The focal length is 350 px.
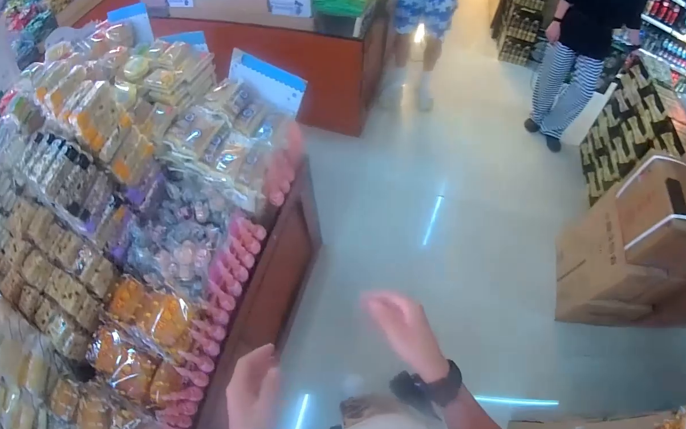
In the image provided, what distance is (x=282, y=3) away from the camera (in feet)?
4.68

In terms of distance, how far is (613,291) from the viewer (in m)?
1.09

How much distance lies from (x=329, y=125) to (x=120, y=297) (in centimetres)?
167.5

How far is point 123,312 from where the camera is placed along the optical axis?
2.244ft

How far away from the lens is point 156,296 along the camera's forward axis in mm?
715

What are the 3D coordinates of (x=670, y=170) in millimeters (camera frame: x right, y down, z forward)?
(1183, -103, 850)

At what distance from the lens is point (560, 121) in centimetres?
207.9

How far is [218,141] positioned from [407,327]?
696 mm

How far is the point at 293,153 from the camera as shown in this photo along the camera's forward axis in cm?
105.2

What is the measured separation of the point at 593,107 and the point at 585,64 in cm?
149.0

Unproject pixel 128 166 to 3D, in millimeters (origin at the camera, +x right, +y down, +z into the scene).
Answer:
(-521, -92, 725)

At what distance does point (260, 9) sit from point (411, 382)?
171.5 centimetres

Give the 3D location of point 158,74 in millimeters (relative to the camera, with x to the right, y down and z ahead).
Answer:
(-523, -357, 811)

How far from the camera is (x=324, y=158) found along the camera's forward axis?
2.20m

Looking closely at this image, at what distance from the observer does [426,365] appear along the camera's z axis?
396 mm

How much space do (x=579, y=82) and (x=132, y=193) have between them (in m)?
2.30

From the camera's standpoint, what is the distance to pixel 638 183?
0.96 metres
